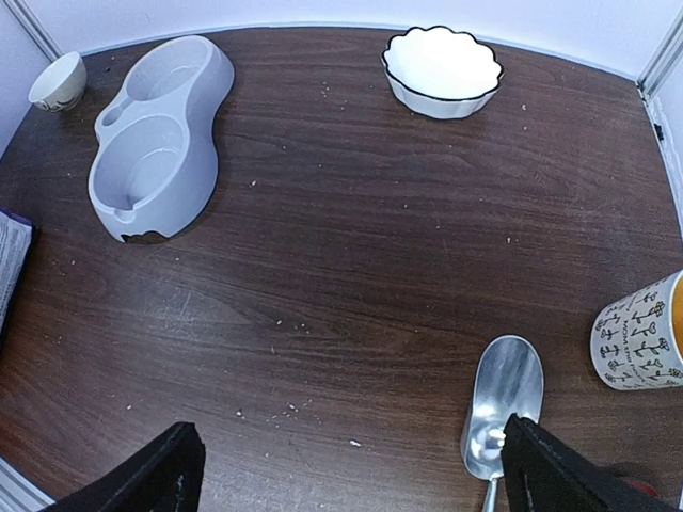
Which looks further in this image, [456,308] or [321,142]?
[321,142]

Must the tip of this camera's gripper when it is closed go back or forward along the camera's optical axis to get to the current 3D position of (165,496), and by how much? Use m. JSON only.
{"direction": "back", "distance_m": 0.018}

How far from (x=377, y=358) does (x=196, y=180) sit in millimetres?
249

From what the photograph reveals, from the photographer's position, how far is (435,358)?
0.294 metres

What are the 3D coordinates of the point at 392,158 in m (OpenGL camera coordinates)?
(0.048, 0.099, -0.369)

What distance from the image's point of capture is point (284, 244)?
34.2 centimetres

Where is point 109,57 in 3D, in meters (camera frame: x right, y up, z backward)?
(-0.449, 0.372, -0.514)

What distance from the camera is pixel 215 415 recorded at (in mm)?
288

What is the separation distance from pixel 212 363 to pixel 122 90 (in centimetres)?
37.5

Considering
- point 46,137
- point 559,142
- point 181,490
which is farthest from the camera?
point 46,137

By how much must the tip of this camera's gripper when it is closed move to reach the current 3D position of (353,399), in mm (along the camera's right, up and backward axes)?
(4, -68, -194)

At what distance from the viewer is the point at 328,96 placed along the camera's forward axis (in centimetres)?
40.9

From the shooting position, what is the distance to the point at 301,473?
0.872ft

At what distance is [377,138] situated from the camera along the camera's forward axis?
0.380 metres

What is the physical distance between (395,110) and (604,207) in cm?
26.5

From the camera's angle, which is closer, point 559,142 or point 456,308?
point 456,308

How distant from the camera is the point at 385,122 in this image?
1.274 ft

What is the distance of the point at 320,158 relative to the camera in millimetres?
375

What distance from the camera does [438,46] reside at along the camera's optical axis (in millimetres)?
389

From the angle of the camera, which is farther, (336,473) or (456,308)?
(456,308)

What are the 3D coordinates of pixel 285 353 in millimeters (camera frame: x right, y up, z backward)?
(-53, -87, -305)

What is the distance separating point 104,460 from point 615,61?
870 mm

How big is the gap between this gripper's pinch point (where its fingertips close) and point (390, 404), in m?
0.207

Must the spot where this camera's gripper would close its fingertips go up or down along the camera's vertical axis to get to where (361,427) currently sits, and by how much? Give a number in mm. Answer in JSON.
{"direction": "down", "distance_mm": 90}

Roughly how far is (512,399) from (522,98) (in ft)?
1.174

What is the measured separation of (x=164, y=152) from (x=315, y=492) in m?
0.403

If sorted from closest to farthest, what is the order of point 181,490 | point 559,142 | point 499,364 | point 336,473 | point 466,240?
point 181,490
point 499,364
point 336,473
point 466,240
point 559,142
